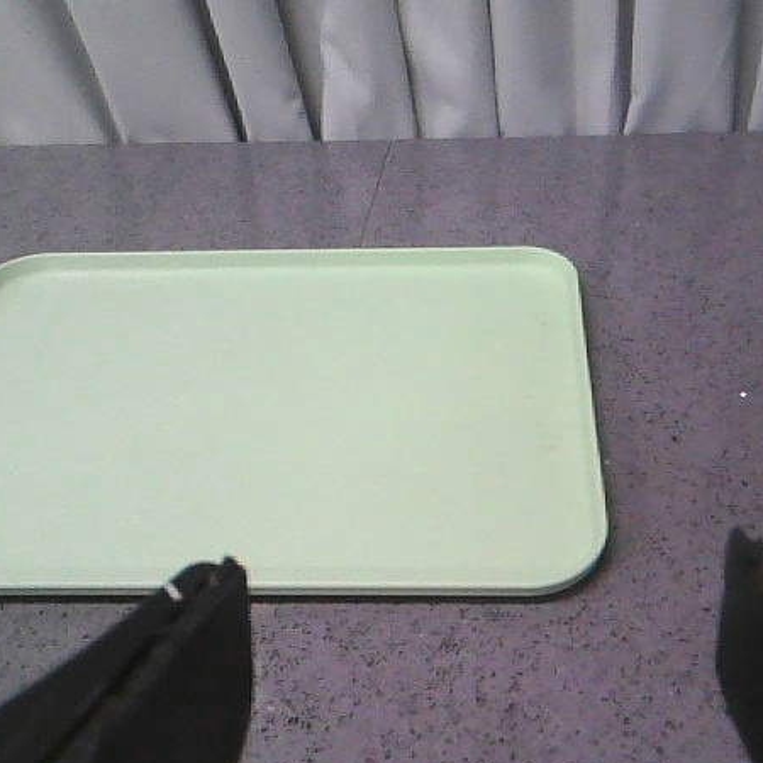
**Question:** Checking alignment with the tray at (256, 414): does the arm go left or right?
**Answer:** left

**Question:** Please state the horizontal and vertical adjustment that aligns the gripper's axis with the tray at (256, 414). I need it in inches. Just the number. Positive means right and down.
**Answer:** [-4.4, 3.7]

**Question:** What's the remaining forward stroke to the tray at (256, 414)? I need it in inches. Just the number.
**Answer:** 11.9

